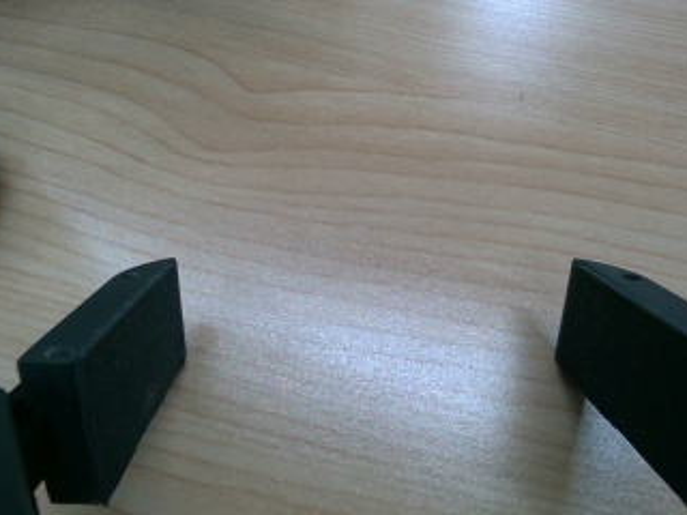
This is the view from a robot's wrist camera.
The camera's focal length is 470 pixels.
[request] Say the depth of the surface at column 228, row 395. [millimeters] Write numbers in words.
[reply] one hundred eleven millimetres
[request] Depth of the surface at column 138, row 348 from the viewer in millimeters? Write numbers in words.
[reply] seventy-five millimetres
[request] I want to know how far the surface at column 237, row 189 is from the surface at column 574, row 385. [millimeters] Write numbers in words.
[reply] one hundred four millimetres
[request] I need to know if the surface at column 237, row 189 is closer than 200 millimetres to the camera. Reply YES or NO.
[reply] YES
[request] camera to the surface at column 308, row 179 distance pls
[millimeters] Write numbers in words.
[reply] one hundred forty-one millimetres
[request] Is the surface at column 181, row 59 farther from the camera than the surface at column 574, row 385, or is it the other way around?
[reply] the surface at column 181, row 59
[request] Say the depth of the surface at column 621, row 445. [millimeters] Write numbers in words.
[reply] one hundred nine millimetres
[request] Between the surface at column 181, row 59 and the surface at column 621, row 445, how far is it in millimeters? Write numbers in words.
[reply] one hundred seventy-nine millimetres
